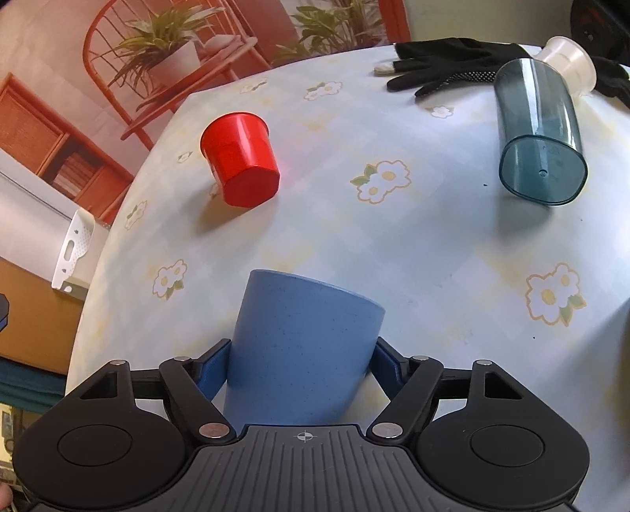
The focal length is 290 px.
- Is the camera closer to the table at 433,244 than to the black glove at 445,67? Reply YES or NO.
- YES
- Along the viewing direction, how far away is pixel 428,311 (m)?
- 0.162 metres
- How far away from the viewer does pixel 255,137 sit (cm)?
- 22.3 centimetres
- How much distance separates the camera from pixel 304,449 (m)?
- 0.053 metres
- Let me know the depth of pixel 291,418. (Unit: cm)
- 10.3 centimetres
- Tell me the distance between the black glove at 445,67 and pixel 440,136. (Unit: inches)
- 4.3 inches
